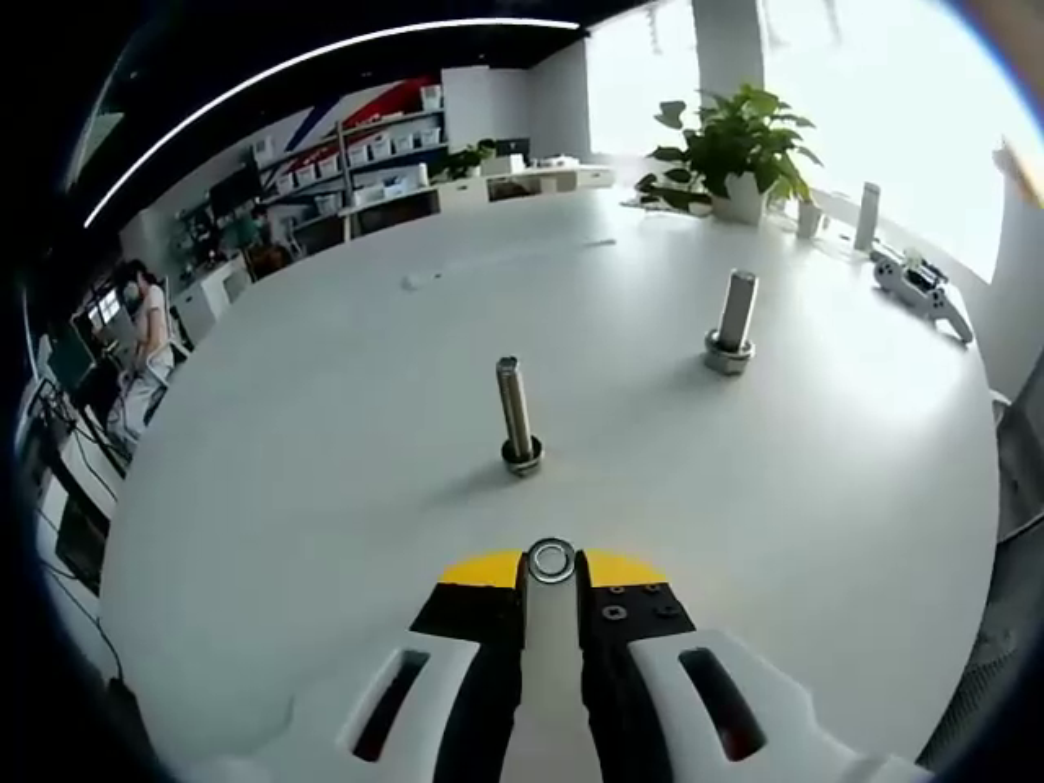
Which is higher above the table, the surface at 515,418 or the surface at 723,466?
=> the surface at 515,418
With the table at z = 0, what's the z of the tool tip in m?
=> ~0.019 m
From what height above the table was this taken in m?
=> ~0.138 m
